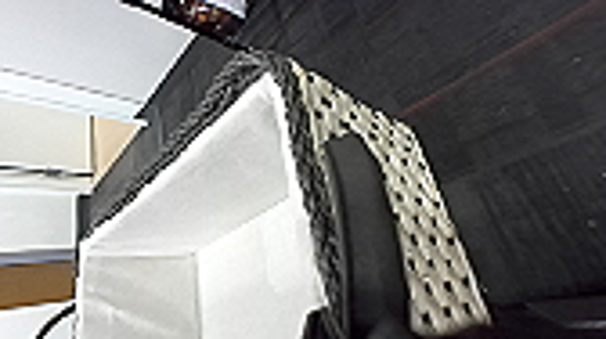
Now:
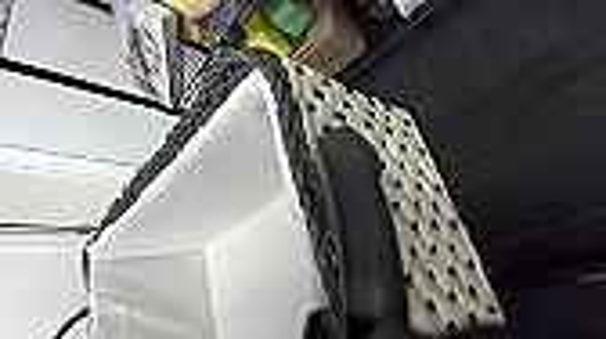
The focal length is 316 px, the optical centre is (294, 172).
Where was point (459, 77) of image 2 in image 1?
[423, 64]
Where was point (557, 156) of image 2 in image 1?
[520, 146]
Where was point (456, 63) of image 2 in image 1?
[419, 49]
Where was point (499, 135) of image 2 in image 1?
[464, 125]
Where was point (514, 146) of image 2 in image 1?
[479, 136]
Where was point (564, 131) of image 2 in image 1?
[526, 121]
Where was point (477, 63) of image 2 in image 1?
[440, 49]
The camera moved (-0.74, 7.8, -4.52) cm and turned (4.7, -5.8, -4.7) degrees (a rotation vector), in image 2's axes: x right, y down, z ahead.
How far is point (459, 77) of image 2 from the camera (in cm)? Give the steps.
In image 1: (423, 64)
Lens distortion: small
Without the rotation = (423, 64) rotated by (-4.7, 5.8, 4.7) degrees = (466, 100)
Disparity in y = 100 − 77 = 23 px
Pixels from centre = 100 − 172 = -72 px
Depth = (focal length × move down − pixels from centre × move ahead) ÷ disparity = (316 × 7.8 − (-72) × (-4.52)) ÷ 23 = (2464.8 − 325.44) ÷ 23 = 2139.36 ÷ 23 = 93.0 cm
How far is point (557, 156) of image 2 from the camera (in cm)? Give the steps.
In image 1: (520, 146)
Lens distortion: small
Without the rotation = (520, 146) rotated by (-4.7, 5.8, 4.7) degrees = (572, 192)
Disparity in y = 192 − 156 = 36 px
Pixels from centre = 192 − 172 = 20 px
Depth = (focal length × move down − pixels from centre × move ahead) ÷ disparity = (316 × 7.8 − 20 × (-4.52)) ÷ 36 = (2464.8 − (-90.4)) ÷ 36 = 2555.2 ÷ 36 = 71.0 cm
